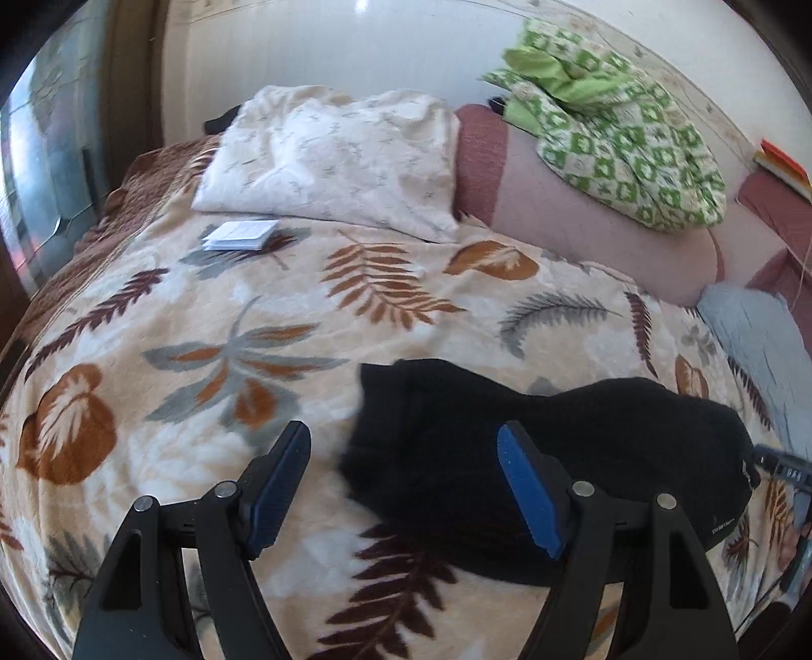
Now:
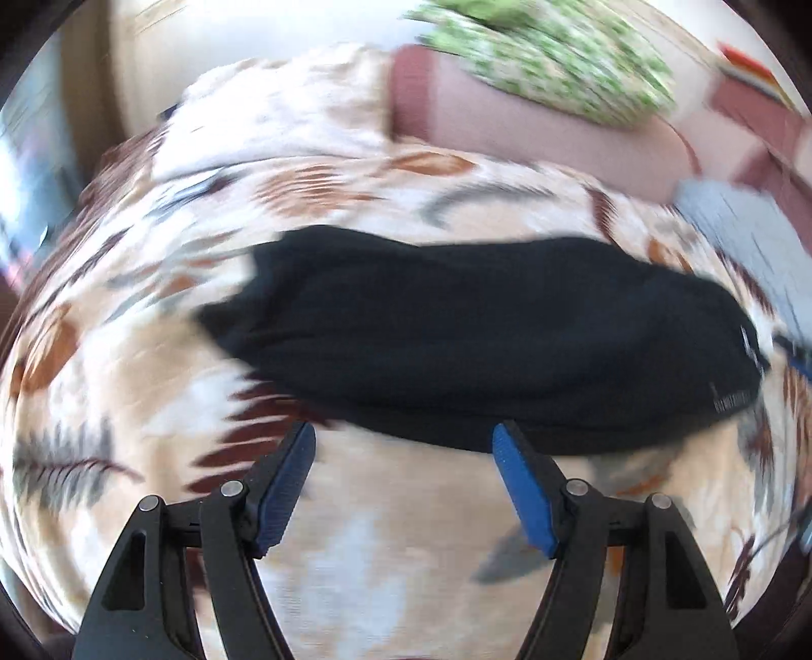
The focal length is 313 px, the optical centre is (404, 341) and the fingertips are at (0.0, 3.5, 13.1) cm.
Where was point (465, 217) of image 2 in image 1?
[538, 342]
